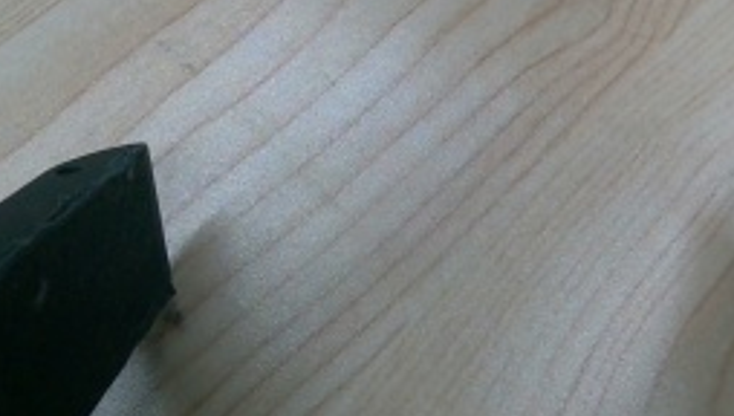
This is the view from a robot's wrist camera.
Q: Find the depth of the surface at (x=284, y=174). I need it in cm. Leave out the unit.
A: 10
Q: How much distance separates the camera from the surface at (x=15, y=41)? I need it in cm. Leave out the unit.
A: 12
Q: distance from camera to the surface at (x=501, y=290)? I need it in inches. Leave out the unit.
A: 4
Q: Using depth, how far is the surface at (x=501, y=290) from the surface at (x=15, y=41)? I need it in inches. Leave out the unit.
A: 4
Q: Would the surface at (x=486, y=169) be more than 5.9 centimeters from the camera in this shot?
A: yep
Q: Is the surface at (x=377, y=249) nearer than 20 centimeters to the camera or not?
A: yep
